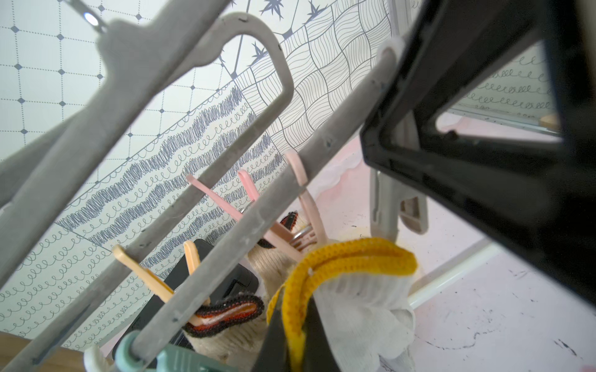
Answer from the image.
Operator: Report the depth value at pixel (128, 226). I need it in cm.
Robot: About 44.0 centimetres
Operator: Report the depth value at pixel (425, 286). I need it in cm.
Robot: About 27.5 centimetres
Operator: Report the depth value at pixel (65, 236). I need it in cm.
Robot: About 40.1 centimetres
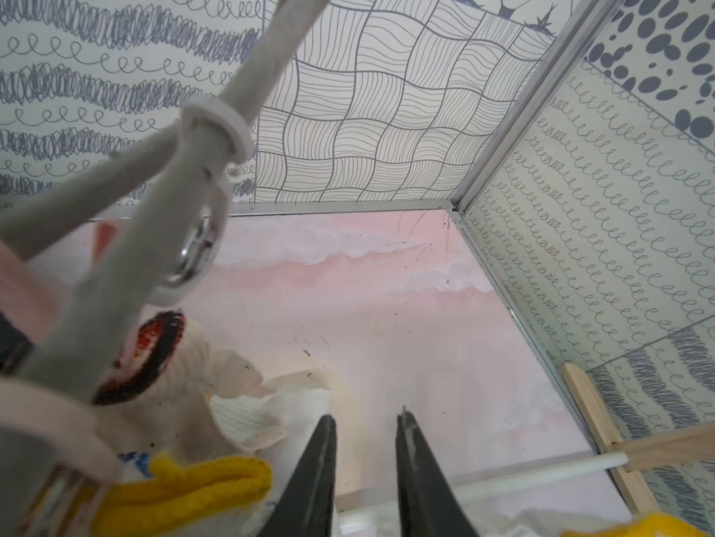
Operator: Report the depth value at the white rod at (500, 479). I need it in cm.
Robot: About 31.1 centimetres
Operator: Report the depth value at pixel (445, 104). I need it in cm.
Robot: About 41.7 centimetres
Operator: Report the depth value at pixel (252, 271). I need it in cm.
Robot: About 36.2 centimetres
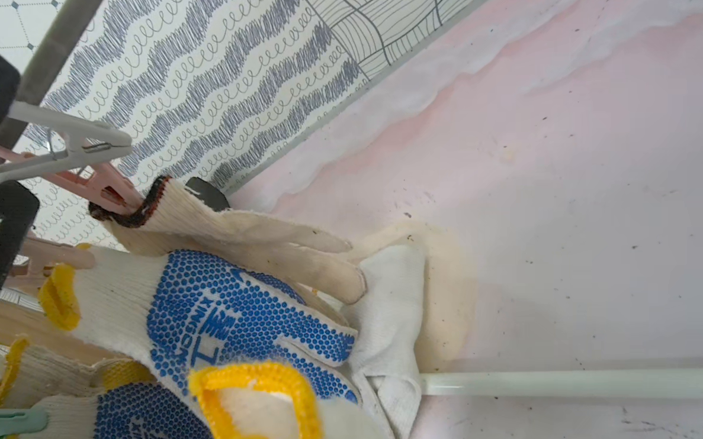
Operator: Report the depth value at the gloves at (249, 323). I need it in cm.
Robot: About 23.5 centimetres
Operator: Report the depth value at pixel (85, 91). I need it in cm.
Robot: About 48.7 centimetres
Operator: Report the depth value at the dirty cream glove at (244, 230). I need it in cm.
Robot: About 25.4 centimetres
